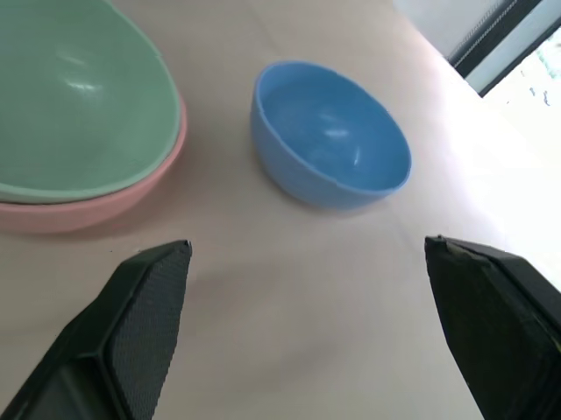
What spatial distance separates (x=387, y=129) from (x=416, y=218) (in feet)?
0.302

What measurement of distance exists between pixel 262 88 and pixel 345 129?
4.27 inches

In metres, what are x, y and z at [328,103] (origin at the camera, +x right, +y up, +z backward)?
(0.048, 0.098, -0.315)

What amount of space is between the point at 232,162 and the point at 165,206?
6.8cm

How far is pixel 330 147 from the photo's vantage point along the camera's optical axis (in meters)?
0.320

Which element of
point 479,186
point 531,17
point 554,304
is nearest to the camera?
point 554,304

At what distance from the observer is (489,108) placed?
2.100ft

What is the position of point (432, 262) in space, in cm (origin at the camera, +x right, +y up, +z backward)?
(4.4, -1.4, -9.6)

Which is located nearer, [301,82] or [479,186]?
[301,82]

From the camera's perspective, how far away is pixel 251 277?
222 millimetres

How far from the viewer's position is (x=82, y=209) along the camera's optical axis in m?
0.149

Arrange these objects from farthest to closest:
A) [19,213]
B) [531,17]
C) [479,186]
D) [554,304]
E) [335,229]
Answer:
[531,17]
[479,186]
[335,229]
[19,213]
[554,304]

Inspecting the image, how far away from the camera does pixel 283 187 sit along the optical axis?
260mm

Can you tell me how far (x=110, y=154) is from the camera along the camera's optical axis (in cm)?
21.9

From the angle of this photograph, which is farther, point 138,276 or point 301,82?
point 301,82

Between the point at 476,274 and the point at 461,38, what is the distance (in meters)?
0.909

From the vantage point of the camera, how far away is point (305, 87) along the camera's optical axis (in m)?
0.294

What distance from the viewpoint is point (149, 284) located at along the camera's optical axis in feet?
0.235

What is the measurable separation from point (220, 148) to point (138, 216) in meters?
0.088

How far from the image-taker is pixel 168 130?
19.5 cm

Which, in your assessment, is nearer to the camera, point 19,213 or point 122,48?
point 19,213

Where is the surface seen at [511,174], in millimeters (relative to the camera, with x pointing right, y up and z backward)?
(345, 53, -497)
